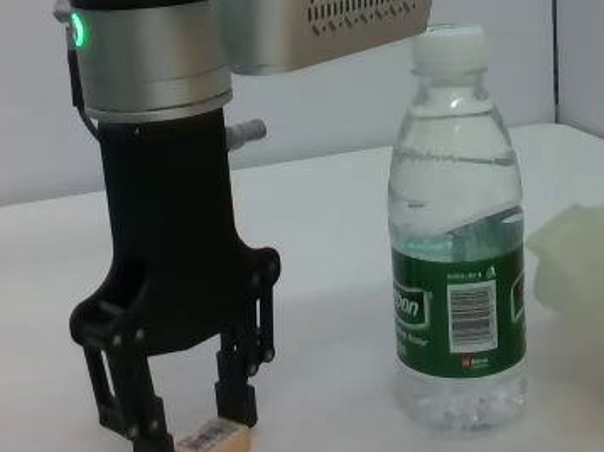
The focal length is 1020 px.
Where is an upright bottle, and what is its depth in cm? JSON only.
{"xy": [459, 245], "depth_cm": 42.9}
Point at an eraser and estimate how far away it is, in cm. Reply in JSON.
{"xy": [213, 451], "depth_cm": 43.0}
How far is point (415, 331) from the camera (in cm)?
44.5
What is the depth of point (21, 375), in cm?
53.5
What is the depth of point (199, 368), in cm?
53.2
